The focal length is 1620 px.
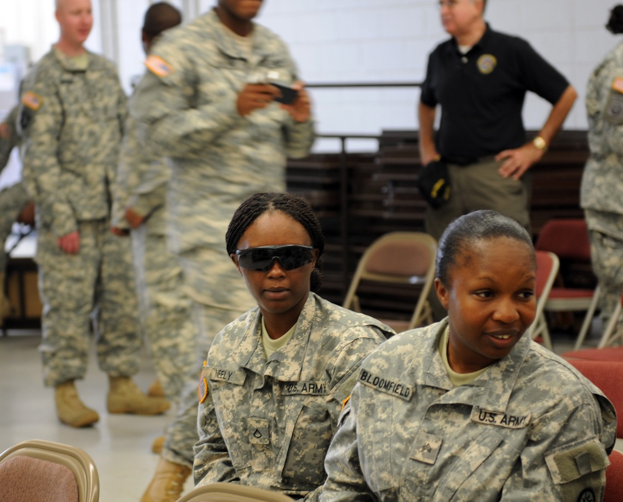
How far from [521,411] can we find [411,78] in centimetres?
1075

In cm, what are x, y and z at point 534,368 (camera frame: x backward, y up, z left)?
(-258, -19, -35)

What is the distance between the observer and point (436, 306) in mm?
7663

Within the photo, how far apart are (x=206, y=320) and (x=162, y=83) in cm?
72

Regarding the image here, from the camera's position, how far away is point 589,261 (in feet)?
30.1

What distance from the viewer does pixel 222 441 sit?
343 centimetres

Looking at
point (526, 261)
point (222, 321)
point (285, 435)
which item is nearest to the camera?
point (526, 261)

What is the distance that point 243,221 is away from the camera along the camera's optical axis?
11.4ft

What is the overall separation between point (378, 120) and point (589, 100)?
6.49m

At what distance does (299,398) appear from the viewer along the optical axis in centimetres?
324

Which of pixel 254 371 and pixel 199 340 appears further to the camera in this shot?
pixel 199 340

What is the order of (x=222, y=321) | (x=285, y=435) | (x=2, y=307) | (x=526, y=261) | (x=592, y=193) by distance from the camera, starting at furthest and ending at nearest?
1. (x=2, y=307)
2. (x=592, y=193)
3. (x=222, y=321)
4. (x=285, y=435)
5. (x=526, y=261)

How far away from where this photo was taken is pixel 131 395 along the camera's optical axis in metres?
7.67

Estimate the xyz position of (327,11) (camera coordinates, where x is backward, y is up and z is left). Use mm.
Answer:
(-13694, 2022, -137)

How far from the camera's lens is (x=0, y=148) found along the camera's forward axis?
10.4 m

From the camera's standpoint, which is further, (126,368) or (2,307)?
(2,307)

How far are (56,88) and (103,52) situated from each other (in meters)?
6.03

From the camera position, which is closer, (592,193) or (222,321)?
(222,321)

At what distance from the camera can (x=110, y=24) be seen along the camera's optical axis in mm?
13088

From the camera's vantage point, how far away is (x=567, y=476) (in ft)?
7.92

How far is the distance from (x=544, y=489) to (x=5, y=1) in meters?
18.5

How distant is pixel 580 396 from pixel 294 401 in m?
0.89

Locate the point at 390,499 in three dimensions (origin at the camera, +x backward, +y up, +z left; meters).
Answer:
(-2.69, -0.41, -0.13)
